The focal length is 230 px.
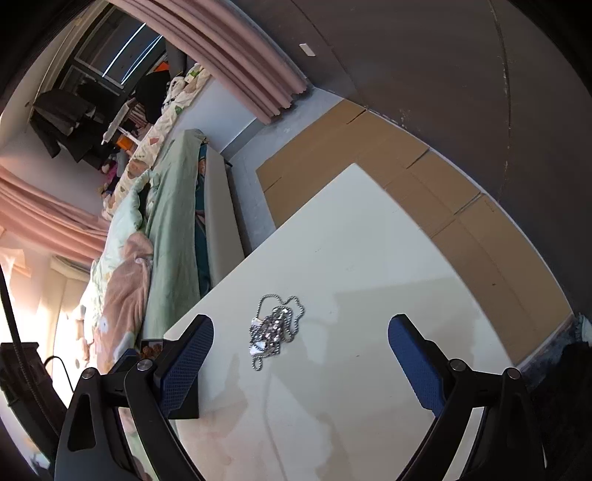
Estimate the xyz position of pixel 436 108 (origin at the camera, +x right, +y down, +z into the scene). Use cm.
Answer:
(38.1, -40.7, 45.0)

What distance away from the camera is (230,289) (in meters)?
0.292

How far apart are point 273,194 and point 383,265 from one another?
0.966 meters

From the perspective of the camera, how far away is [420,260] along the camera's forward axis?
0.532 feet

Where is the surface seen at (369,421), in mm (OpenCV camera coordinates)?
(55, 131, 138)

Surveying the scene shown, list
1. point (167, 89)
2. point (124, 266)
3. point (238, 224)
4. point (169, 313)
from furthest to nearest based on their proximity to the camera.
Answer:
point (167, 89), point (238, 224), point (124, 266), point (169, 313)

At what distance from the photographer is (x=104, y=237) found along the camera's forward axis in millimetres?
1470

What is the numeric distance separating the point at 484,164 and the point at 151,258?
38.29 inches

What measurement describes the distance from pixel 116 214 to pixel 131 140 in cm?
90.8

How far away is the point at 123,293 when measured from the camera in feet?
1.612

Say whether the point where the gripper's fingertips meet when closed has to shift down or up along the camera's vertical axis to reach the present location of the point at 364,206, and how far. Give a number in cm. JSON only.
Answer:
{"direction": "up", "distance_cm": 8.3}

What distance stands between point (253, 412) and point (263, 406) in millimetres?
20

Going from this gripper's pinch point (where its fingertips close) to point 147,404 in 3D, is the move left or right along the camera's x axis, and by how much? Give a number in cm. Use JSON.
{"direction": "left", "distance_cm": 4.8}

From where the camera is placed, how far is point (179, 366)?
73mm

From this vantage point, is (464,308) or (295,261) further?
(295,261)

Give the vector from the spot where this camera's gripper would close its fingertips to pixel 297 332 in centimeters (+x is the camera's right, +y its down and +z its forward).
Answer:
(-0.3, 3.8, 8.1)

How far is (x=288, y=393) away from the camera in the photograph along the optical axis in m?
0.189

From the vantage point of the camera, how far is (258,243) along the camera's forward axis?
1003 mm

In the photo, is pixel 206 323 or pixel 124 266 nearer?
pixel 206 323

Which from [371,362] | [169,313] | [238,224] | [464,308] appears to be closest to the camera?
[464,308]

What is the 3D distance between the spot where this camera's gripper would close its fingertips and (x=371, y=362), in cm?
7.8

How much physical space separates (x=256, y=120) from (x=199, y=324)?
1.685m

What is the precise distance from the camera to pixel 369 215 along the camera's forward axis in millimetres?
205

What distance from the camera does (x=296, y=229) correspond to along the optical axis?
257 mm

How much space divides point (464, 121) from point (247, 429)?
0.730m

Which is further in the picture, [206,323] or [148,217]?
[148,217]

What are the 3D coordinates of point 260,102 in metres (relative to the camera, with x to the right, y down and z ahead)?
(-0.249, -0.973, 1.206)
